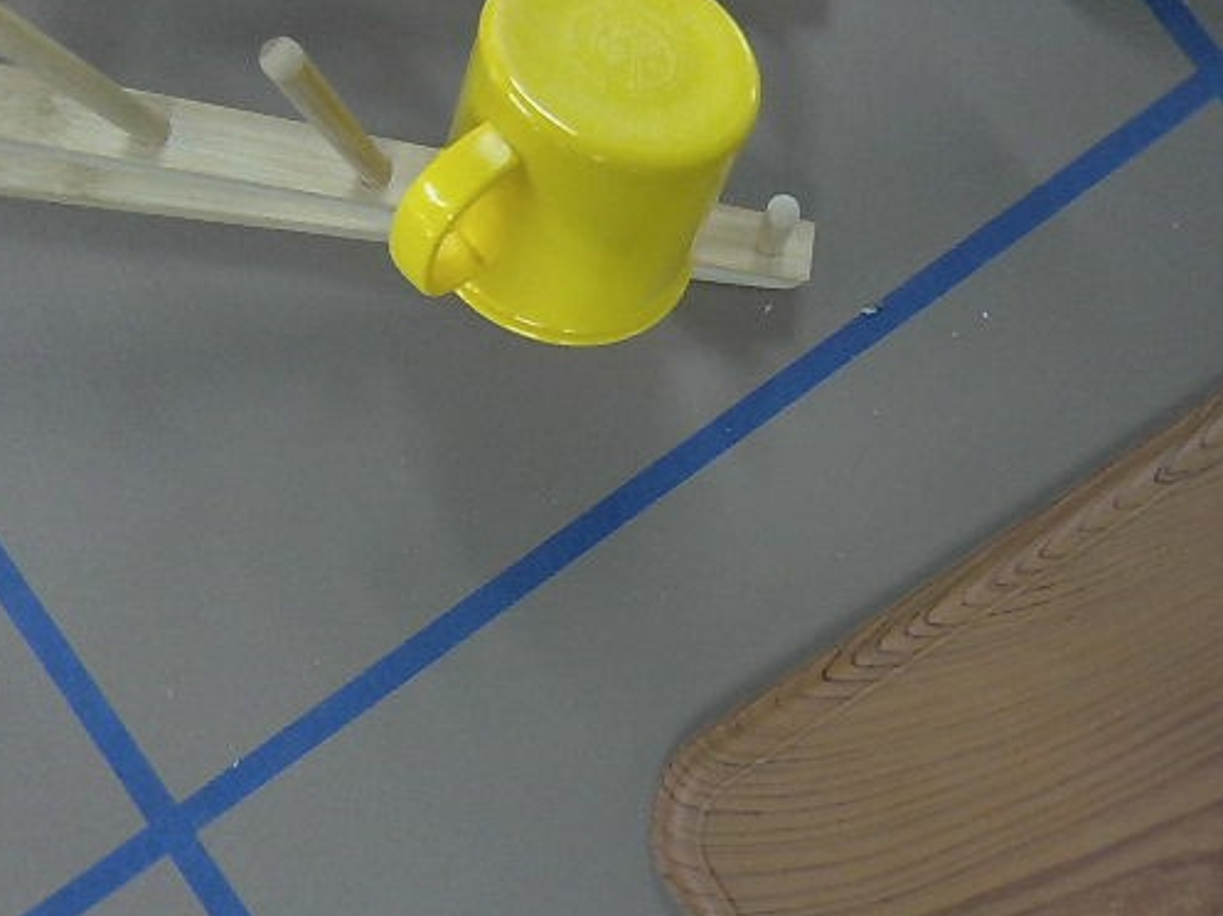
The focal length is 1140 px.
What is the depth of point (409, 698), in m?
0.346
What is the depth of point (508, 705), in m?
0.346
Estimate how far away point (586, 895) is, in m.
0.340
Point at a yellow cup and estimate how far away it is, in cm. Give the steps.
Position in the image: (606, 112)
Edge pixels: (460, 93), (714, 202)
Apparent span = sqrt((714 - 460)**2 + (202 - 93)**2) = 276 px
Real span ~ 6.3 cm
Distance from the camera = focal length * real span / apparent span = 1140 * 6.3 / 276 = 26.0 cm
